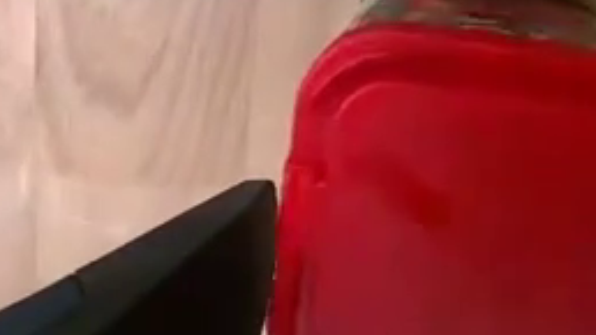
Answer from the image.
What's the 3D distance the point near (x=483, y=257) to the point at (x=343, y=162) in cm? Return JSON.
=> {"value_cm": 1.8}
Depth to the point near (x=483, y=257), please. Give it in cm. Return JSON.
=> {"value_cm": 7.9}
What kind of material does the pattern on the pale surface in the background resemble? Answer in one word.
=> Wood
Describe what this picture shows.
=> A blurry close-up shows a shiny red object with rounded corners next to a black gripper finger, above a pale wood-grain surface.
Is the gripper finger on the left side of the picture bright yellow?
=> No, the gripper finger is black.
